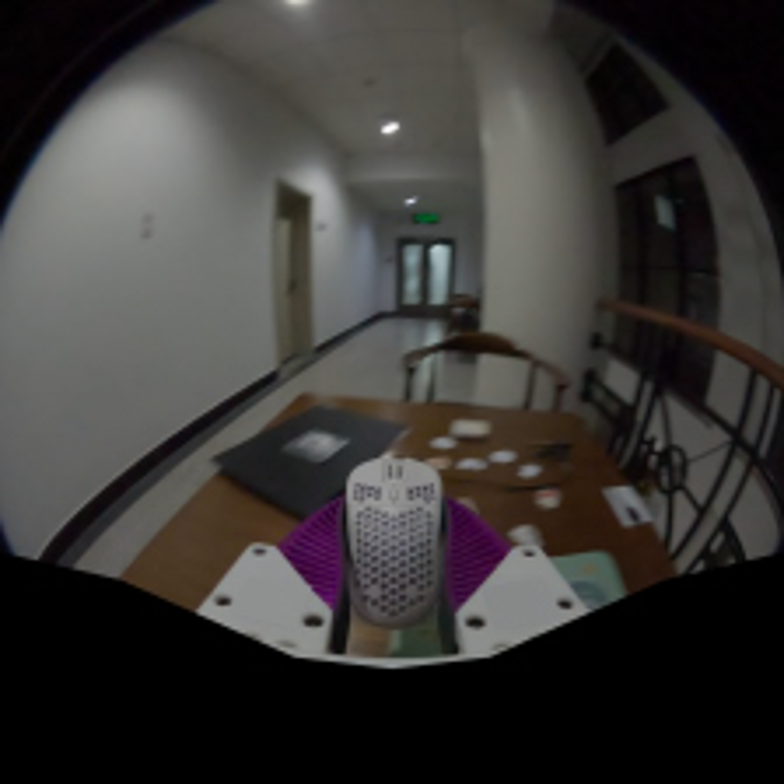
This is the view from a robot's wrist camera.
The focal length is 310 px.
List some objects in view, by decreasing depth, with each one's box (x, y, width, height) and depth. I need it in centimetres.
wooden chair: [402, 332, 168, 78], 134.5 cm
black laptop: [217, 406, 189, 112], 47.7 cm
white card: [602, 486, 52, 42], 33.9 cm
green mat: [388, 553, 238, 105], 24.8 cm

